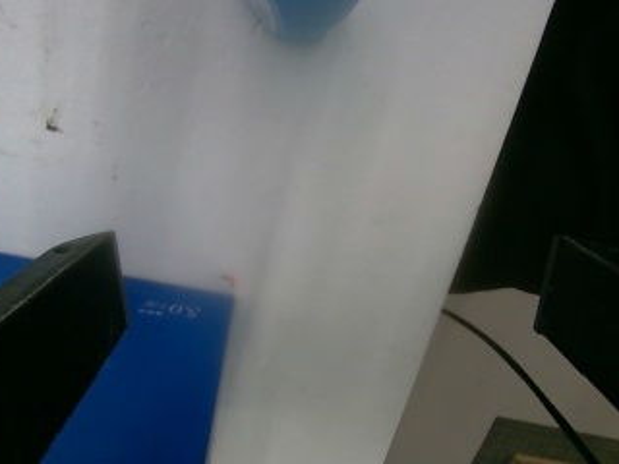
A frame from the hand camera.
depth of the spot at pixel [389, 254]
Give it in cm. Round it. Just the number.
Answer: 27
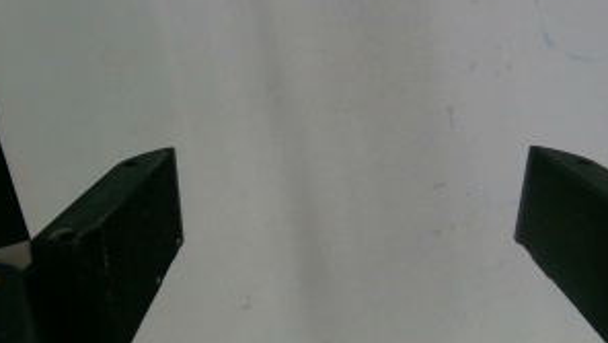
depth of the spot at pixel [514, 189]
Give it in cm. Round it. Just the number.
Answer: 26
